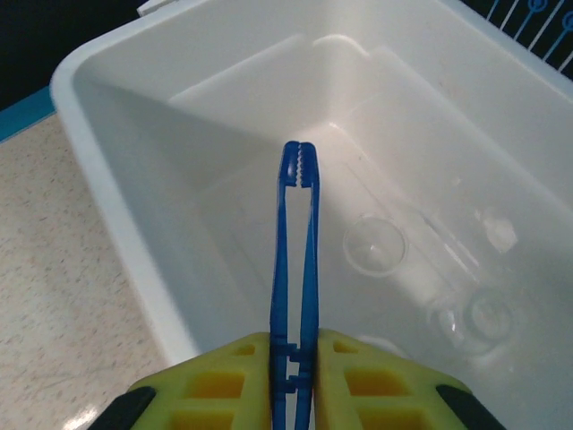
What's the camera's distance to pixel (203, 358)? Seen from the camera, pixel (203, 358) lies at a depth of 7.4 centimetres.
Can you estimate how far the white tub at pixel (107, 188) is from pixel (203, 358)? Measured in 3D, the distance from pixel (203, 358) to the white tub at pixel (107, 188) is 12.9 centimetres.
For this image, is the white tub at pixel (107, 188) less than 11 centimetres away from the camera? Nope.
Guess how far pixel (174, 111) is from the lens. The distance between the camera and pixel (174, 111) comes out to 26.5 centimetres.
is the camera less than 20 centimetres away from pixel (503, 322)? Nope.
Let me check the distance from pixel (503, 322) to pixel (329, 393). The estimated distance from pixel (329, 393) to pixel (503, 322) is 28.8 centimetres.
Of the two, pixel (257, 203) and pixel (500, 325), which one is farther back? Between pixel (257, 203) and pixel (500, 325), the more distant from the lens is pixel (257, 203).
